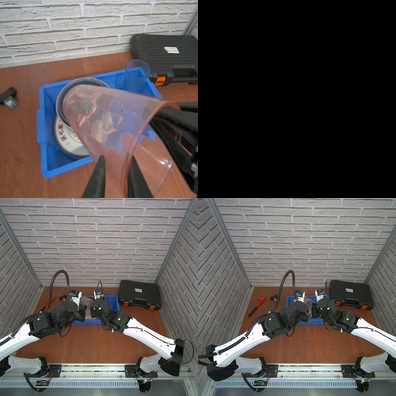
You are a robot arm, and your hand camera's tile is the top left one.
| fingertip-to-blue bin at column 45, row 119 distance (cm) | 33 |
